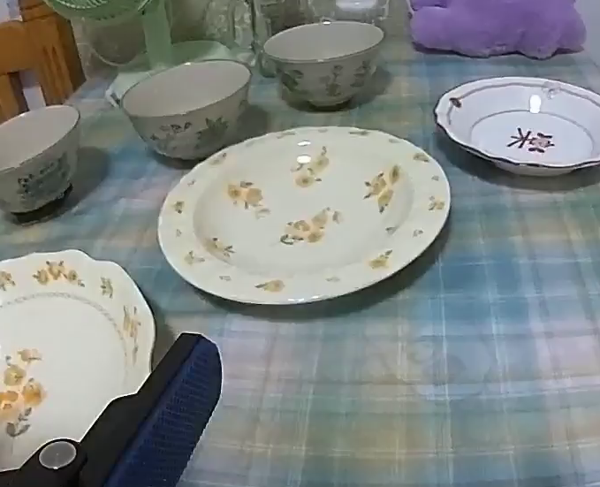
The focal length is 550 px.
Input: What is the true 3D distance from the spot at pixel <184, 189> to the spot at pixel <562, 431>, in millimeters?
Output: Around 308 mm, point to point.
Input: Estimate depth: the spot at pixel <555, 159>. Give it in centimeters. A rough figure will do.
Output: Its depth is about 42 cm.
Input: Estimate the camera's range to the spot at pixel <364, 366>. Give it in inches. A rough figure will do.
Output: Approximately 12 in.
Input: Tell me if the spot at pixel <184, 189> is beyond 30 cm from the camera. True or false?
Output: True.
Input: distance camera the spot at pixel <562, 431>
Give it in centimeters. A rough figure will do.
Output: It's roughly 24 cm from the lens.
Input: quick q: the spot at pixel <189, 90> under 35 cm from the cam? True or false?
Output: False.
